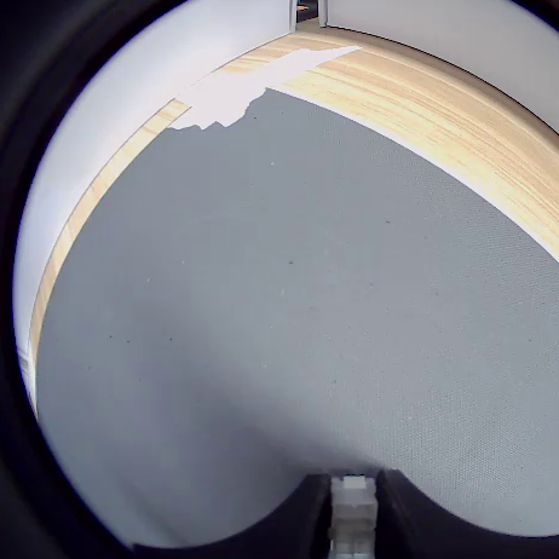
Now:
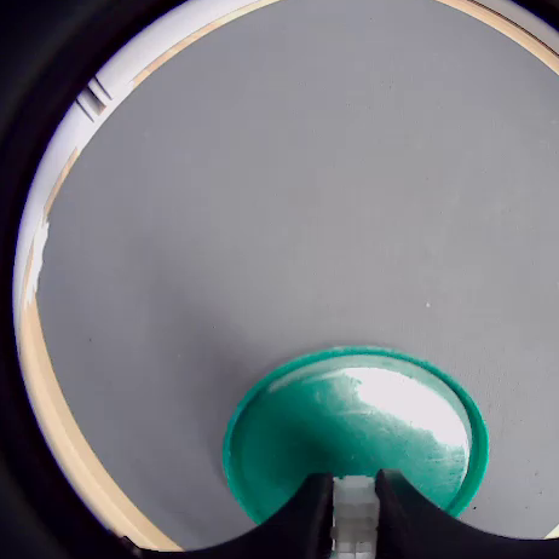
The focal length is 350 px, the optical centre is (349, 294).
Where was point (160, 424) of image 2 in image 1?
out of view
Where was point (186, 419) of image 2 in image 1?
out of view
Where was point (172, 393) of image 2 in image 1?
out of view
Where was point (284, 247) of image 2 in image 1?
out of view
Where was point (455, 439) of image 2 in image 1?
out of view
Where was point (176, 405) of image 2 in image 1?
out of view
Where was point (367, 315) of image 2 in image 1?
out of view
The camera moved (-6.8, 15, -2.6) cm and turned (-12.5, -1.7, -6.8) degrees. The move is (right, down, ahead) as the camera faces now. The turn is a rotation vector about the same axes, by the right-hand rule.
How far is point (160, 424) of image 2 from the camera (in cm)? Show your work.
In image 1: out of view, so can't triangulate
Estimated depth ≈ 9.7 cm
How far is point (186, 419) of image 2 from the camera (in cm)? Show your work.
In image 1: out of view, so can't triangulate
Estimated depth ≈ 9.8 cm
